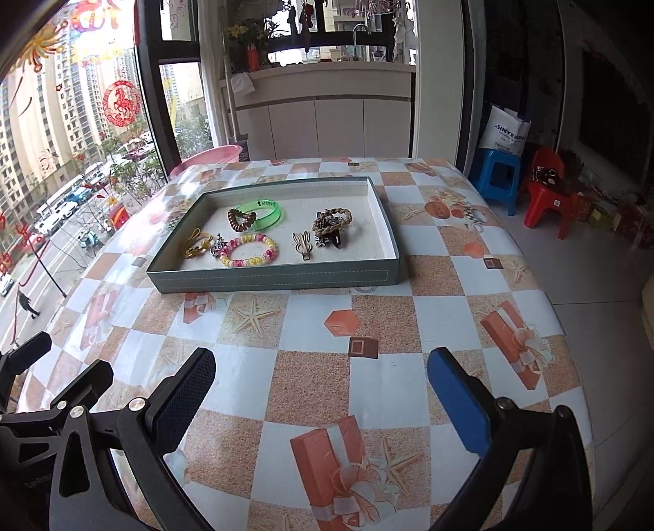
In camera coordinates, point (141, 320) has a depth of 25 centimeters.
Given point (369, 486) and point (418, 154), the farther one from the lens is point (418, 154).
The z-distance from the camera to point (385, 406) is 17 centimeters.
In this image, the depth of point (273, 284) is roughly 26 centimeters.
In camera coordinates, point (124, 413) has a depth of 5 centimeters.
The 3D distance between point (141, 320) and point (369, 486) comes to 29 centimeters.
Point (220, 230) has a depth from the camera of 36 centimeters.
